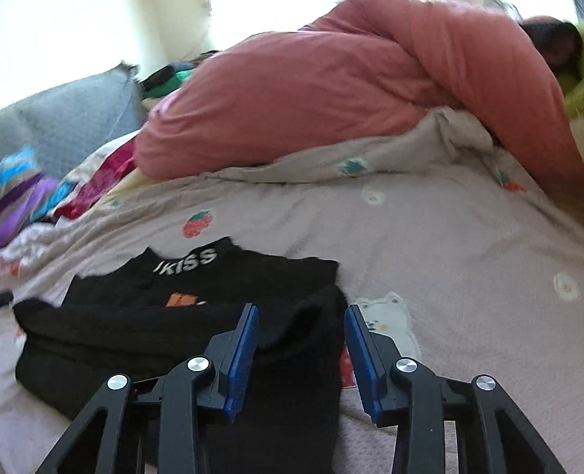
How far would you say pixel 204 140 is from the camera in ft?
1.60

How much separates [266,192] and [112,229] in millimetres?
338

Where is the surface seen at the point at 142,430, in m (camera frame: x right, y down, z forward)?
(-0.045, 0.057, 0.058)

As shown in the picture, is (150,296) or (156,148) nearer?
(150,296)

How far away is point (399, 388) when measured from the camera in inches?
2.64

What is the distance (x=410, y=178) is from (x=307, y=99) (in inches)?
8.13

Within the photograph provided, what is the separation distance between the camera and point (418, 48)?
0.34 meters

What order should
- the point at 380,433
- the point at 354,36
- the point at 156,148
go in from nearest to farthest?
the point at 380,433 → the point at 354,36 → the point at 156,148

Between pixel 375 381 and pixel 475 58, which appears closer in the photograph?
pixel 375 381

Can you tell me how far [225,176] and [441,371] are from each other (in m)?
0.48

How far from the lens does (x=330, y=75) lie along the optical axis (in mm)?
389

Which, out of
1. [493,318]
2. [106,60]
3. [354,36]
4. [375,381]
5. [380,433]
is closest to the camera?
[375,381]

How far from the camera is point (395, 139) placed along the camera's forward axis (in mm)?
387

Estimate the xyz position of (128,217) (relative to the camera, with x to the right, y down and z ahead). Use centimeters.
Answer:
(-33.5, -4.1, 49.3)

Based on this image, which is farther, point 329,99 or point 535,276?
point 329,99

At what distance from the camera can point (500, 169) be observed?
329 mm

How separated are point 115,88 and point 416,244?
1952 mm

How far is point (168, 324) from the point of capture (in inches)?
8.32

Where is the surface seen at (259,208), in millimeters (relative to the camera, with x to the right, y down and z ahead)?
(-50, -43, 418)

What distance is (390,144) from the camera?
1.251 ft

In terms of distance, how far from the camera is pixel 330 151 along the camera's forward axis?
40.5 cm

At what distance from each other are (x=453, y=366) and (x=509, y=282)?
107mm

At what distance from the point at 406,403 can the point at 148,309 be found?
0.777 feet
